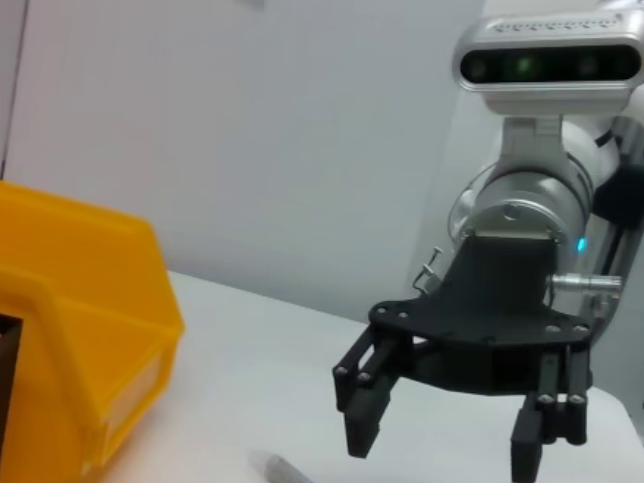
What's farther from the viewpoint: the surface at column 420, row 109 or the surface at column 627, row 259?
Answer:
the surface at column 627, row 259
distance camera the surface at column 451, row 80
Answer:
819 mm
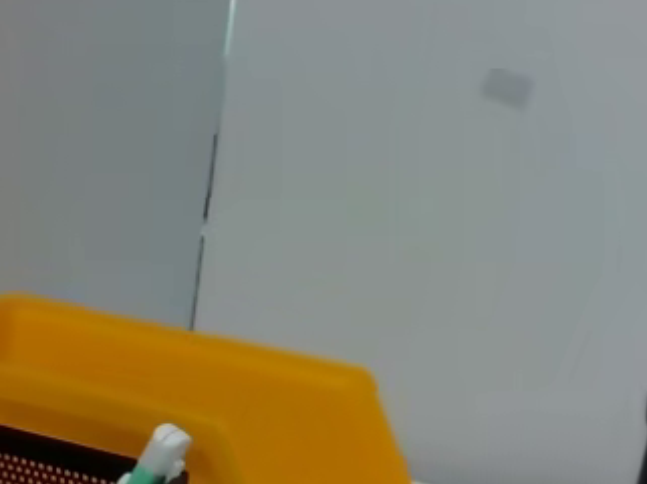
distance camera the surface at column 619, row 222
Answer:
804 mm
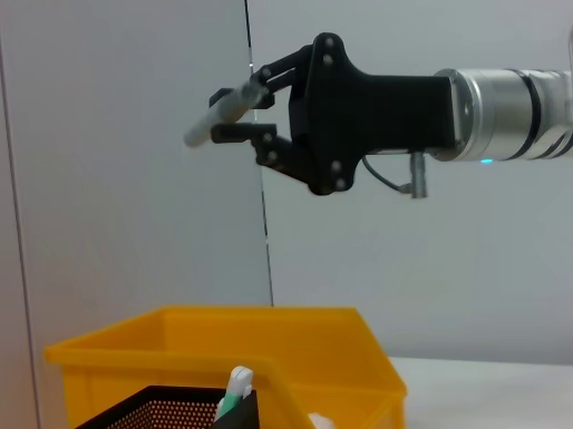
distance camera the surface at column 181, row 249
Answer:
713 mm
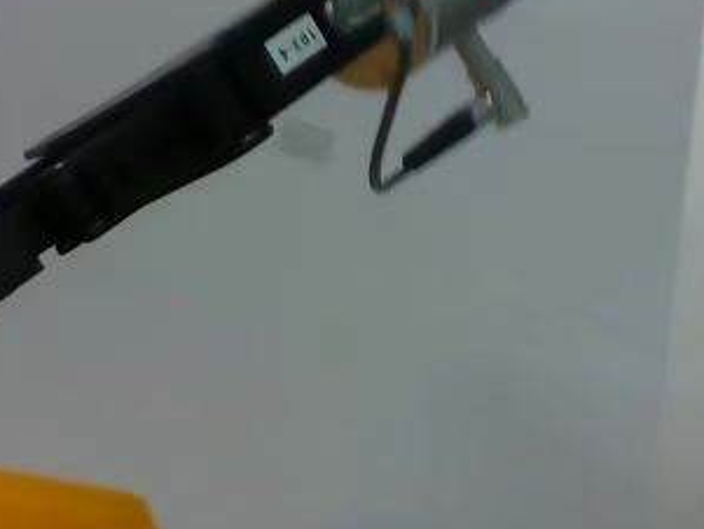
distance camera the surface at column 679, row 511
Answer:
2441 mm
